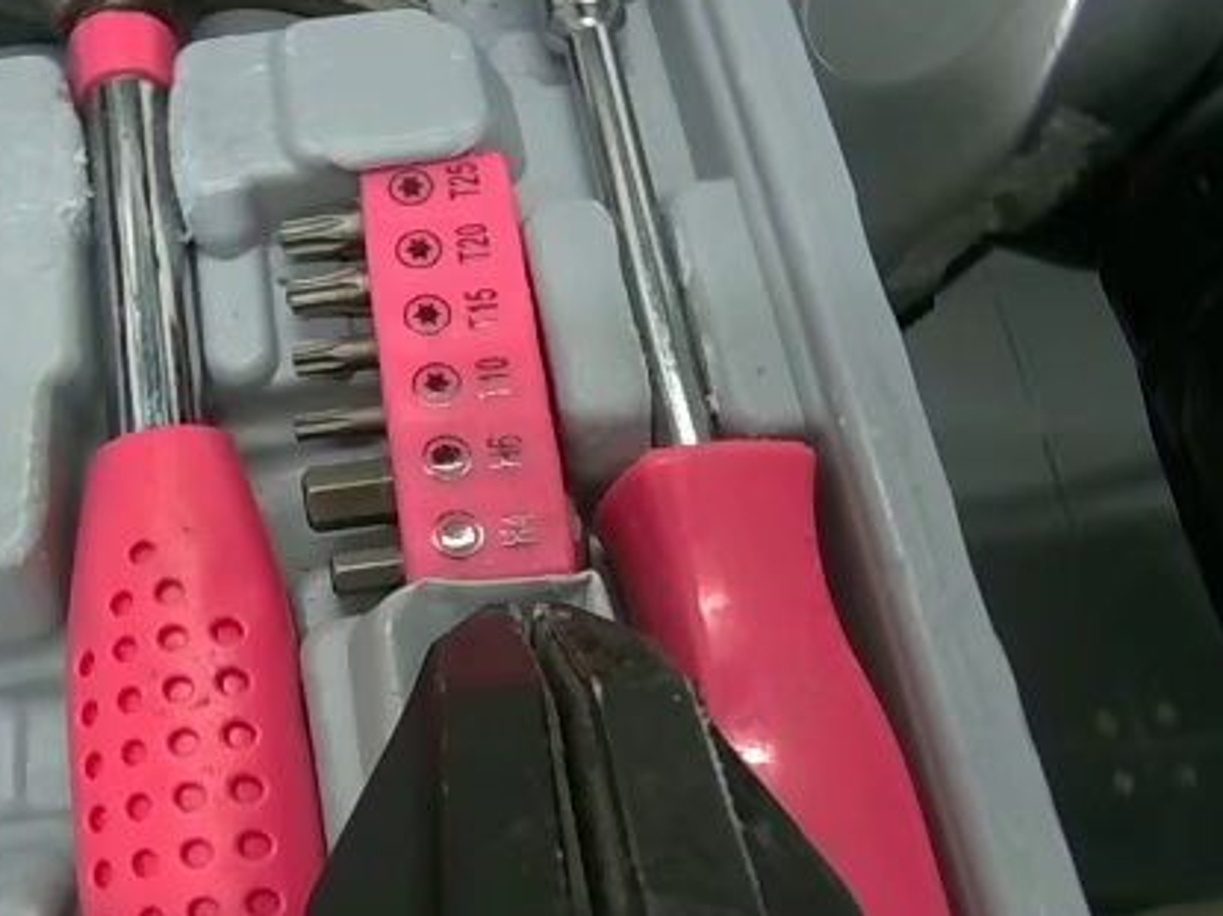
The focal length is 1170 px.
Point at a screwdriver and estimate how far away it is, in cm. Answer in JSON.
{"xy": [705, 525], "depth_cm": 10.2}
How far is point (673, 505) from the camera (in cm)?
10.4
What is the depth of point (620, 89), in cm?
13.0
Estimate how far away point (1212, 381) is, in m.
0.25
